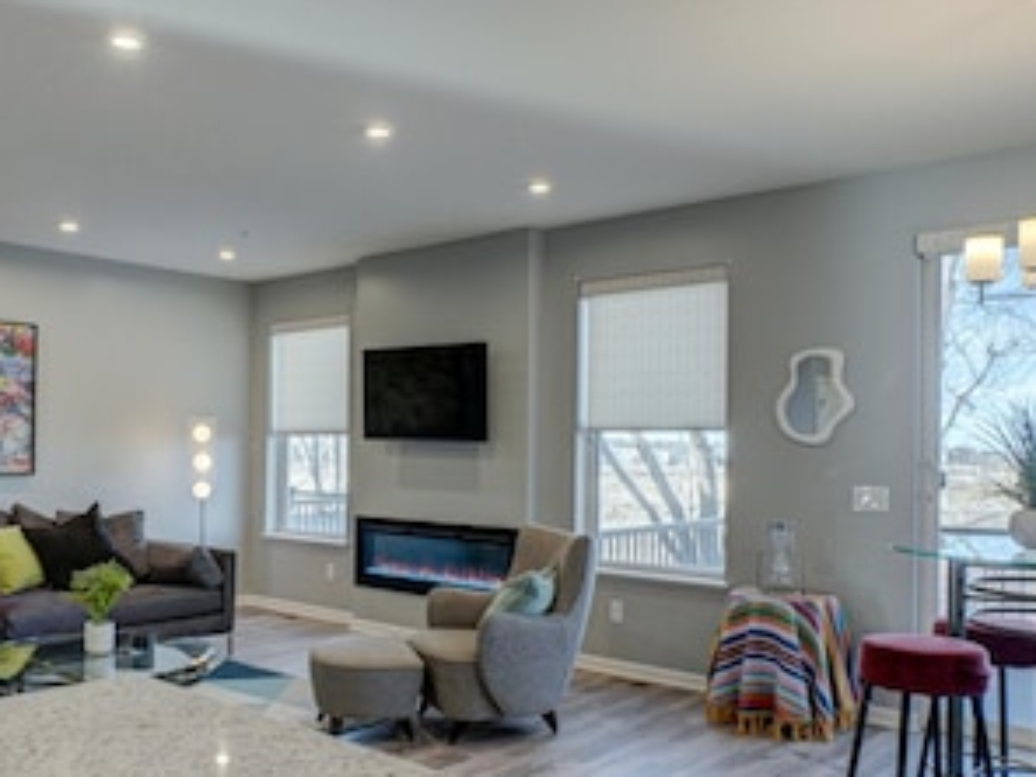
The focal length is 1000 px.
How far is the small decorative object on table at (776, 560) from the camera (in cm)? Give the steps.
Edges: (779, 519), (779, 591)
Actual size ≈ 36.5 cm
Size in pixels = 591 − 519 = 72 px
Distance = focal length × actual size ÷ size in pixels = 1000 × 36.5 ÷ 72 = 506.9 cm
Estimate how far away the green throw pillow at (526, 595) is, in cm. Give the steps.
Edges: (493, 593), (555, 593)
Actual size ≈ 28.4 cm
Size in pixels = 555 − 493 = 62 px
Distance = focal length × actual size ÷ size in pixels = 1000 × 28.4 ÷ 62 = 458.1 cm
